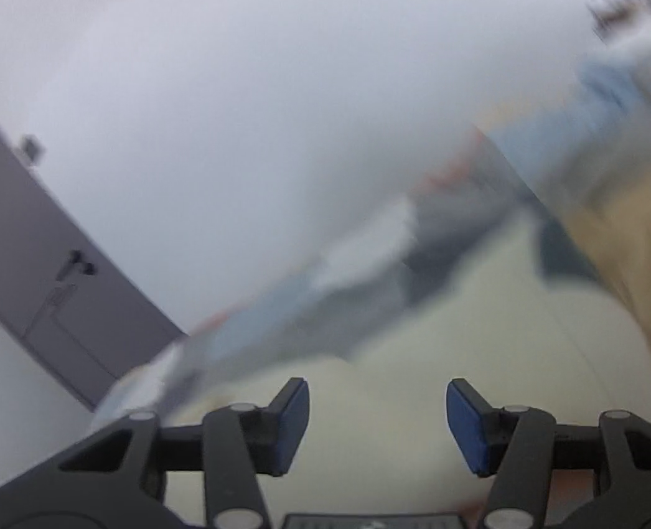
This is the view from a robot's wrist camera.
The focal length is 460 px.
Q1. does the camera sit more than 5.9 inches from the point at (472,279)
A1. yep

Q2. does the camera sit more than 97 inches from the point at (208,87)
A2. nope

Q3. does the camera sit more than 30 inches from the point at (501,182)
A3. nope

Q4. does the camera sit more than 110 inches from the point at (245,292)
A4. nope

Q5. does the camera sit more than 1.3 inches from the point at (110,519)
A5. yep

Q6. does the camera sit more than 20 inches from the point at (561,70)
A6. yep

